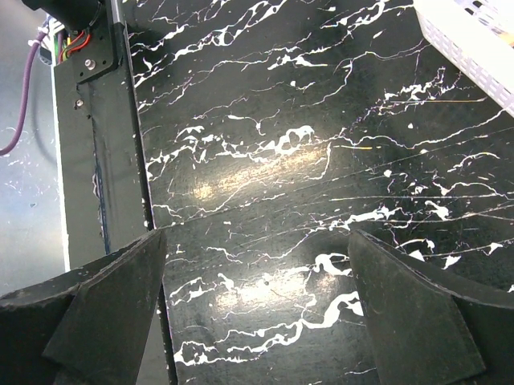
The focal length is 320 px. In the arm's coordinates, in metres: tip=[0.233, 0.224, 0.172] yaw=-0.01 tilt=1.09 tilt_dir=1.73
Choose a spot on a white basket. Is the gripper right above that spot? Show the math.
White basket: pixel (458, 32)
Spot straight below the gripper: (309, 247)
Gap right in the picture ≈ 0.114 m
Gap up in the picture ≈ 0.128 m
Picture right, in the arm's axes = (cos(yaw), sin(yaw)) = (cos(-0.01), sin(-0.01)) = (1.000, -0.010)
Picture up, in the arm's axes = (-sin(yaw), cos(yaw)) = (0.010, 1.000)
Move = gap right · picture right + gap up · picture up = 0.114 · (1.000, -0.010) + 0.128 · (0.010, 1.000) = (0.115, 0.127) m
Target = tip + move = (0.233, 0.224) + (0.115, 0.127) = (0.348, 0.351) m
Distance to move = √(0.115² + 0.127²) = 0.171 m
Lined up (within 0.02 m)? 0.171 ≥ 0.02, so no
